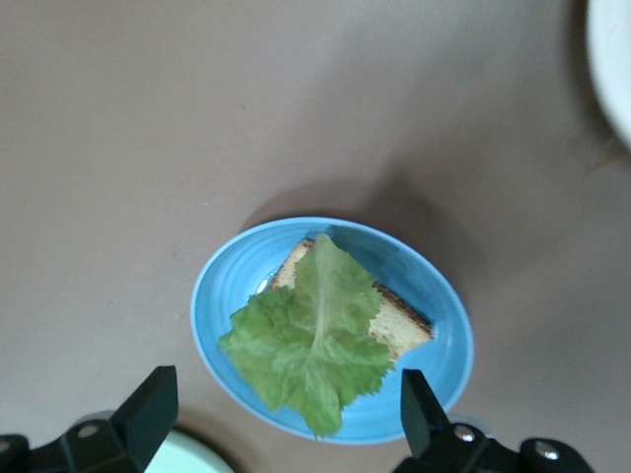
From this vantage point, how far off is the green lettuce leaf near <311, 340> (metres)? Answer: 0.258m
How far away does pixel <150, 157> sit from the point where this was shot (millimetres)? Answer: 262mm
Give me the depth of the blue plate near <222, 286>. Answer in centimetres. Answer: 28.4cm
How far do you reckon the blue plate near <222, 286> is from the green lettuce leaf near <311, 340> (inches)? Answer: 3.1in
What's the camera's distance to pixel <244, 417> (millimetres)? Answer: 363mm
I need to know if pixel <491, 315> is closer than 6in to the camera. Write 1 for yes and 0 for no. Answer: 0
